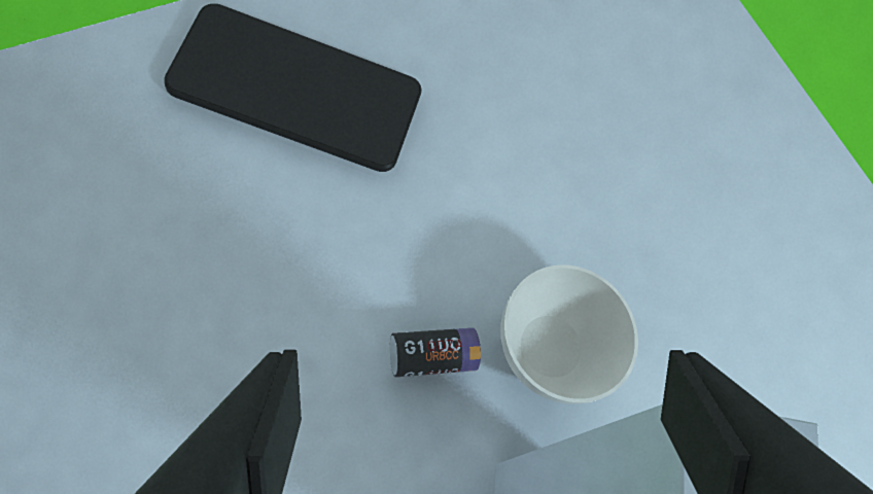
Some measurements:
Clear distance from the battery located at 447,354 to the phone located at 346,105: 113 mm
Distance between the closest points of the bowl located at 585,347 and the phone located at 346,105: 117 mm
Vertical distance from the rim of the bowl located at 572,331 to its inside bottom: 36 mm
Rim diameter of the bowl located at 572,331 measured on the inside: 79 mm
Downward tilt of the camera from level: 65 deg
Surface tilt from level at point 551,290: 54 deg
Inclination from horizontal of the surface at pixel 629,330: 82 deg
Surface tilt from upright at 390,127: 90 deg
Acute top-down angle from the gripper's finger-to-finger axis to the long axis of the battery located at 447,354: 7 deg
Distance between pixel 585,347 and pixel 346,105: 222 mm
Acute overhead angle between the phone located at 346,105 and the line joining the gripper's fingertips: 17 deg
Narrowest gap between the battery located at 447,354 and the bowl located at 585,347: 13 mm
